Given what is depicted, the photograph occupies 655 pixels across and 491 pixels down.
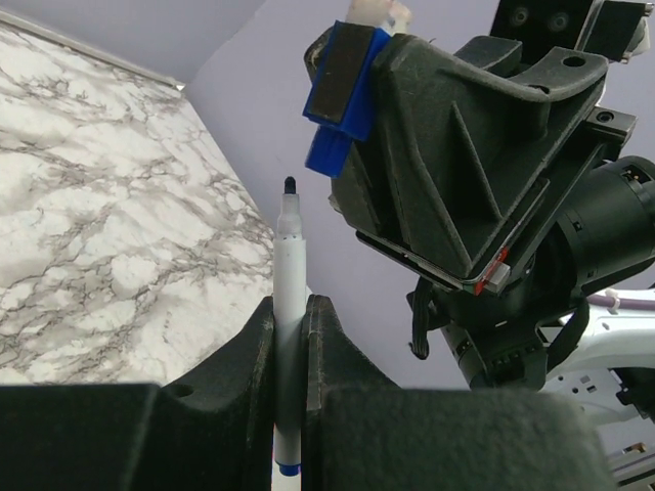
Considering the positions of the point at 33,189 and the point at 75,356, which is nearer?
the point at 75,356

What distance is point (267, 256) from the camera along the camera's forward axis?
771 mm

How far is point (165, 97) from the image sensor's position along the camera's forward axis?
810 millimetres

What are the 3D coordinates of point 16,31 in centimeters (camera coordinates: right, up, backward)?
(-40.4, 27.9, -56.3)

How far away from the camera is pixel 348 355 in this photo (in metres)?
0.09

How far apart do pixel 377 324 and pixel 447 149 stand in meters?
0.74

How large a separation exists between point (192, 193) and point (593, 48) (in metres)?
0.59

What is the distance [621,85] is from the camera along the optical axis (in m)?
0.66

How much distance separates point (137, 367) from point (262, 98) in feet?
2.07

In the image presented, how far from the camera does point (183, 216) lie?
2.070 ft

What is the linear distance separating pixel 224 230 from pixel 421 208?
0.60 metres

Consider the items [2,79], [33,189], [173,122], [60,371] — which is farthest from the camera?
[173,122]

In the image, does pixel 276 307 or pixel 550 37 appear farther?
pixel 550 37

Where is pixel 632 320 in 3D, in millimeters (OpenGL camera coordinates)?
(226, -56, -331)

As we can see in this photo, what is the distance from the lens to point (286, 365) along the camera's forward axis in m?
0.11

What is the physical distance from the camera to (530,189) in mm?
158

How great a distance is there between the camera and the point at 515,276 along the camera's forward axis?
0.16 meters
